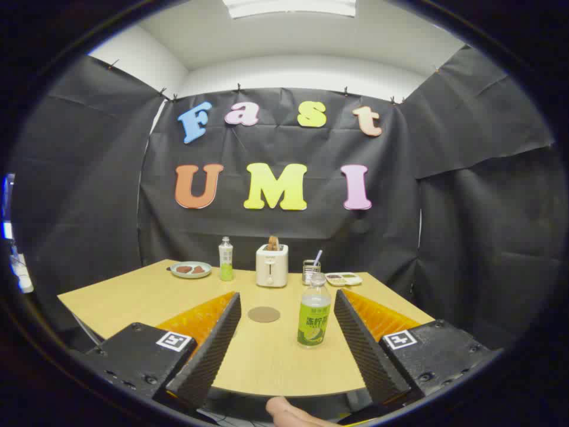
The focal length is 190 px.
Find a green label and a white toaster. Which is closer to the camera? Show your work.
Green label: at (313, 315), depth ~ 31.1 cm
White toaster: at (271, 258), depth ~ 70.0 cm
Compare the depths: 31.1 < 70.0
Answer: green label
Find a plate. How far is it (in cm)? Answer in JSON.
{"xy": [192, 264], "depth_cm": 83.5}
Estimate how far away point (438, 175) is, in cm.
80.1
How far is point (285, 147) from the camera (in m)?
1.035
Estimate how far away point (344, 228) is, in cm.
98.9
